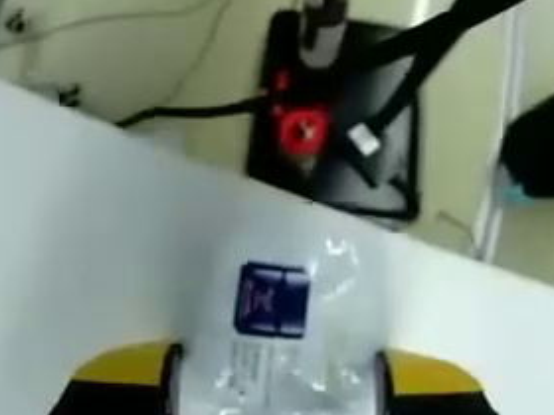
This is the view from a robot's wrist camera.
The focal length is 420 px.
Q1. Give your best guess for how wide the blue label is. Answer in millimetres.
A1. 19

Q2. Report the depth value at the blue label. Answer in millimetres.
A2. 113

